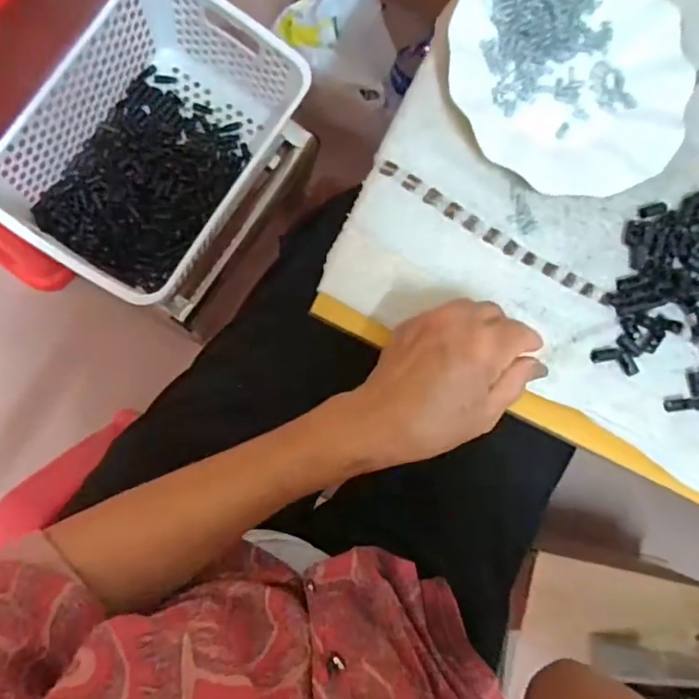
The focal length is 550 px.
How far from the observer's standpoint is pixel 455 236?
1.321 ft

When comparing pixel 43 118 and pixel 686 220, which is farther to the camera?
pixel 43 118

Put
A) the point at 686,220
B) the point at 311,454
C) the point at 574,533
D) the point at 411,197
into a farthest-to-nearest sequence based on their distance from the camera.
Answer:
the point at 574,533 → the point at 686,220 → the point at 411,197 → the point at 311,454

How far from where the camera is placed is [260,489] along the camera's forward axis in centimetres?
30.5

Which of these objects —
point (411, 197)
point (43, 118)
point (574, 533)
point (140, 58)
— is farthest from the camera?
point (574, 533)

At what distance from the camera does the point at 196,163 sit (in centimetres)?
65.0

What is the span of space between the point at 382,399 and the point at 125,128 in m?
0.506

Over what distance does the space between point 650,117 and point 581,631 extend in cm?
59.2

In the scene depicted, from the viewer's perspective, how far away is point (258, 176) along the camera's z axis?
0.707m

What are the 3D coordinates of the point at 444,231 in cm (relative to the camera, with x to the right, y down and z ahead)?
(6.7, -8.4, 40.1)

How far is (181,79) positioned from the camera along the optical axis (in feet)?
2.163

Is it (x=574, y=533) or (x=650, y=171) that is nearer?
(x=650, y=171)

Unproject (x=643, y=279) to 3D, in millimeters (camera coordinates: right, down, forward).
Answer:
(218, -51, 425)

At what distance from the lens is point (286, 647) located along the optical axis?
0.278 metres

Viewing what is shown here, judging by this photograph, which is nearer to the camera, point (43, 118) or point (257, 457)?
point (257, 457)

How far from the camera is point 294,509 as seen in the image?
1.722 feet

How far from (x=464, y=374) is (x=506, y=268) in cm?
13.8

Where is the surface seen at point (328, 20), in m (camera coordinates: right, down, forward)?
(-0.034, -0.500, 0.856)

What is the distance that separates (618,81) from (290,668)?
1.496 feet

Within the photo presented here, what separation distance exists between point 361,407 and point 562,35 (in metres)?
0.320

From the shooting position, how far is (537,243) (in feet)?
1.361

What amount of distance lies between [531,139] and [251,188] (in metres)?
0.380

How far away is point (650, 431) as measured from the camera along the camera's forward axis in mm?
420
